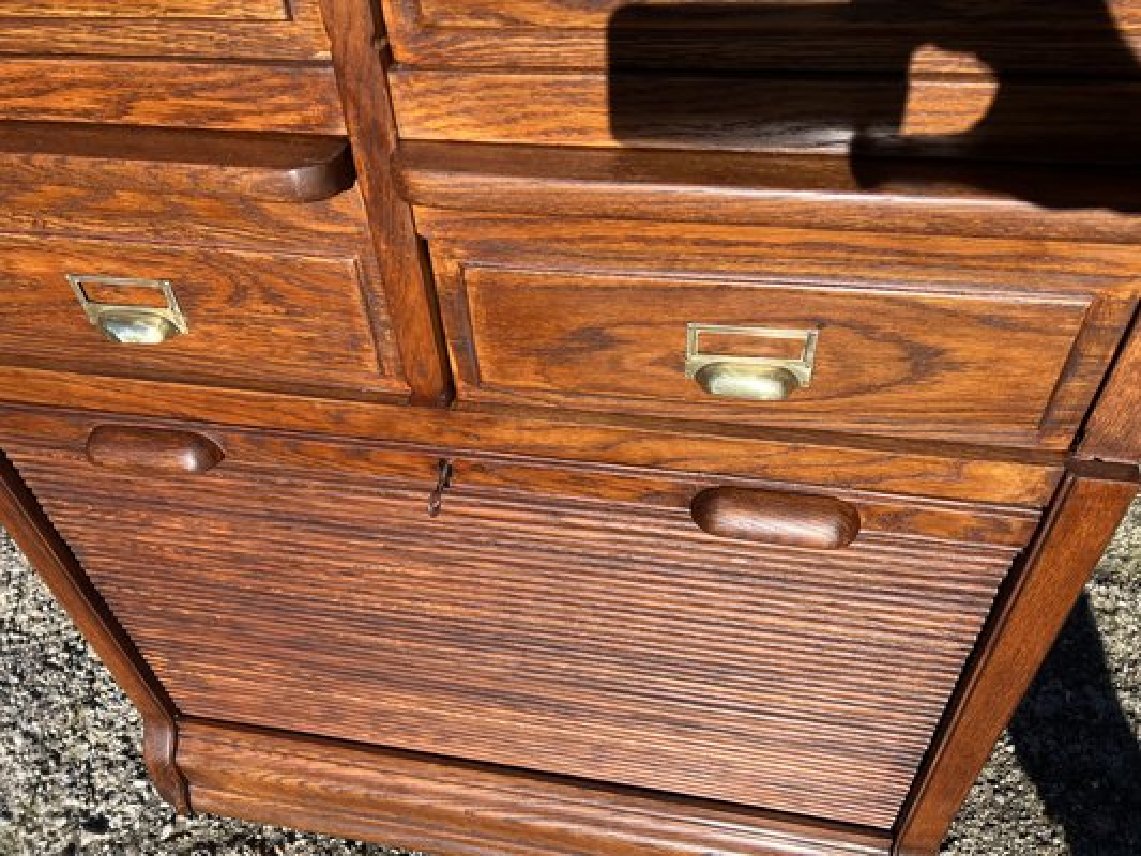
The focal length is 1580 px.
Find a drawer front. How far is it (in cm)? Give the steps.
Pixel: (773, 328)
Edges: (446, 302), (1107, 354)
Size in the image = √((1107 - 446)² + (354 - 302)²) = 663 px
Physical size ≈ 37.8 cm
Depth = focal length × physical size / size in the image = 1580 × 37.8 / 663 = 90.1 cm
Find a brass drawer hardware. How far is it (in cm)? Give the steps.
Pixel: (750, 369)
Edges: (686, 360), (812, 367)
Size in the image = √((812 - 686)² + (367 - 360)²) = 126 px
Physical size ≈ 7.3 cm
Depth = focal length × physical size / size in the image = 1580 × 7.3 / 126 = 91.5 cm
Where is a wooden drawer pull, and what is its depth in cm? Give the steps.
Pixel: (776, 518)
Edges: (690, 508), (859, 527)
Size in the image = √((859 - 690)² + (527 - 508)²) = 170 px
Physical size ≈ 10.7 cm
Depth = focal length × physical size / size in the image = 1580 × 10.7 / 170 = 99.4 cm
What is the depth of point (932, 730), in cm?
118.3
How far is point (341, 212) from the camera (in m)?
0.90
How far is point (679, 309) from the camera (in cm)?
89.6
